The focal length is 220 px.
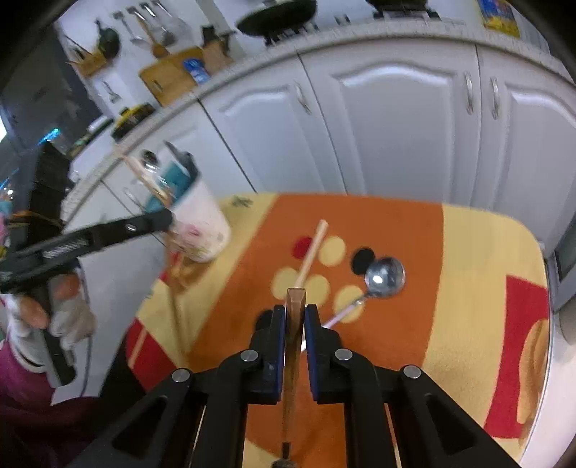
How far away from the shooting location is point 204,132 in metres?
0.72

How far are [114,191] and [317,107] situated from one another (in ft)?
2.15

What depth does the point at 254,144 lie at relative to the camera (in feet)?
2.50

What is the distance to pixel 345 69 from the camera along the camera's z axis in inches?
15.34

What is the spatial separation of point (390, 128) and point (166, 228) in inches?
22.80

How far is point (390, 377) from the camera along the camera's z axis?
0.224 feet

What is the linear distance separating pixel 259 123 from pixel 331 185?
34.8cm

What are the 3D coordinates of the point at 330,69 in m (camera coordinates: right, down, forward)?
(0.102, -0.468, 0.406)

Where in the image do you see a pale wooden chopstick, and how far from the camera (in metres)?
(311,251), 0.272 metres

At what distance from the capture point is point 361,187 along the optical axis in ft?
2.34

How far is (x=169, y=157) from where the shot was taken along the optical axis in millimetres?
633

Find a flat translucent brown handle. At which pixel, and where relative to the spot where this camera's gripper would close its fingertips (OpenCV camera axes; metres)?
(293, 338), offset (0.001, 0.008, -0.015)

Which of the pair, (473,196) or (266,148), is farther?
(266,148)

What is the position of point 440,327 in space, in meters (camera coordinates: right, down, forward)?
(0.139, 0.067, 0.164)

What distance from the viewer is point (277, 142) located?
0.71 m

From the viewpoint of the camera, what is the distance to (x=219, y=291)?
0.30 metres

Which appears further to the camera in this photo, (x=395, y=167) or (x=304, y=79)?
(x=395, y=167)

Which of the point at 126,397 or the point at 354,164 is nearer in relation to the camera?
the point at 126,397

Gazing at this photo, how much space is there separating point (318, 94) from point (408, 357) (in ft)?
2.05

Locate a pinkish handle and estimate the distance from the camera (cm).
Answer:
(343, 313), 21.3 cm
